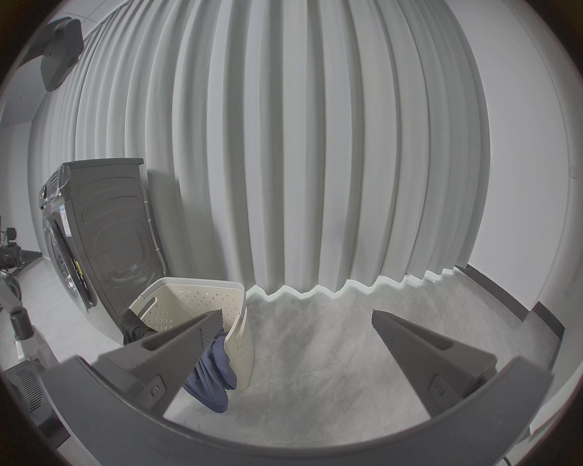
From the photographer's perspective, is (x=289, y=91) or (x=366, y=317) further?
(x=366, y=317)

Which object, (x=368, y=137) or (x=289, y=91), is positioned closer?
(x=289, y=91)

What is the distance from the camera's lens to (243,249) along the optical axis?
2.867ft

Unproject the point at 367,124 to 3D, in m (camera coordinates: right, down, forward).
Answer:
(0.394, -0.561, 0.688)

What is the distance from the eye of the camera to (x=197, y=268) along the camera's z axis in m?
0.864

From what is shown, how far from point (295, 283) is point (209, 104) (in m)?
1.104

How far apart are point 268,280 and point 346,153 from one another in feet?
2.572

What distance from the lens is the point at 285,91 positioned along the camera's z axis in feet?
2.057

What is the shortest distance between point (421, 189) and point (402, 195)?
11.8cm

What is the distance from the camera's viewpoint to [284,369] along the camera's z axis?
525mm

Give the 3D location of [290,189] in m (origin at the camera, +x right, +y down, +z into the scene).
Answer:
(-0.005, -0.216, 0.783)

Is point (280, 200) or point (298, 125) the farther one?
point (280, 200)

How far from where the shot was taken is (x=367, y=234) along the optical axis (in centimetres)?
87.1

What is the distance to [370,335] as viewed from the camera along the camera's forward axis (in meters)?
0.646

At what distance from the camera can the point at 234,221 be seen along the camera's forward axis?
78.9cm

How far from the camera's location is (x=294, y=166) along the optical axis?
73.3 cm

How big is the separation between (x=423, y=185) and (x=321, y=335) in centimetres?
96.2

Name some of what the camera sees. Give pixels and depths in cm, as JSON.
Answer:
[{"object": "blue garment", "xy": [212, 371], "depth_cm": 26.5}, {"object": "basket", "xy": [183, 297], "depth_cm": 54.7}]
